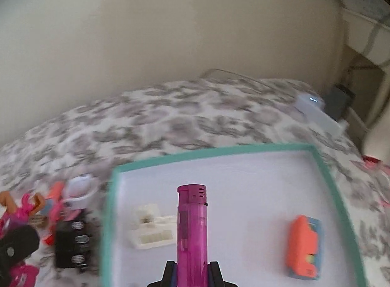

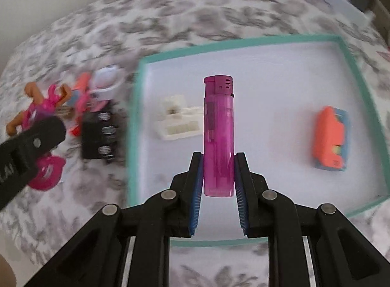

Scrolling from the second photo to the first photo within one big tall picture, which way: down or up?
up
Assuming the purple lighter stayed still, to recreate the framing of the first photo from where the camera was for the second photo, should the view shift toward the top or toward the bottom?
toward the top
